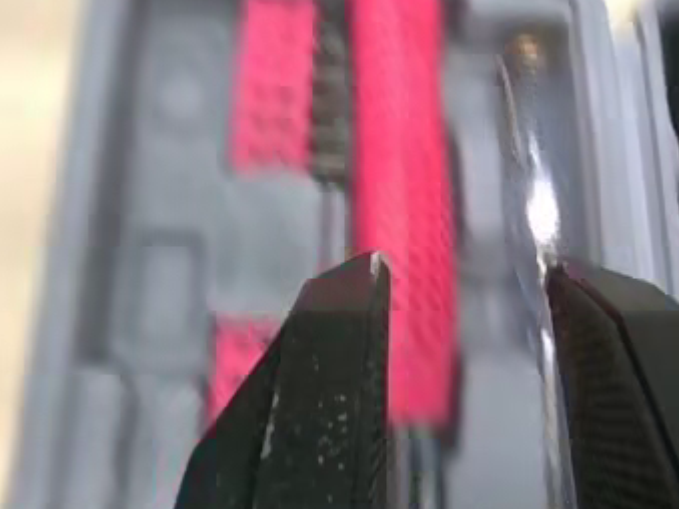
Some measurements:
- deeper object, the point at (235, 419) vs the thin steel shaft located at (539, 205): the thin steel shaft located at (539, 205)
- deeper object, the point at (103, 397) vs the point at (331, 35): the point at (331, 35)
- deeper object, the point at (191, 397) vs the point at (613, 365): the point at (191, 397)
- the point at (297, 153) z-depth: 17 cm
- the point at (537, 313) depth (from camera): 17 cm
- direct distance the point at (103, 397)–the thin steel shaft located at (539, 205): 10 cm
